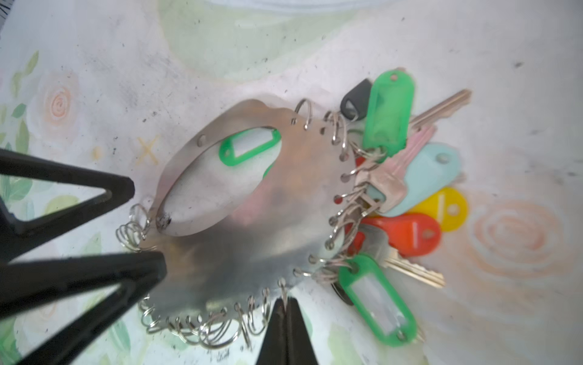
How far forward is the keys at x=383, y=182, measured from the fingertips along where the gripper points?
approx. 4.6 cm

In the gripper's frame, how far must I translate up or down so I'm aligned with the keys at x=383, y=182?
up: 3.9 cm

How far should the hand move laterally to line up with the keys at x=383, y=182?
right: 5.8 cm

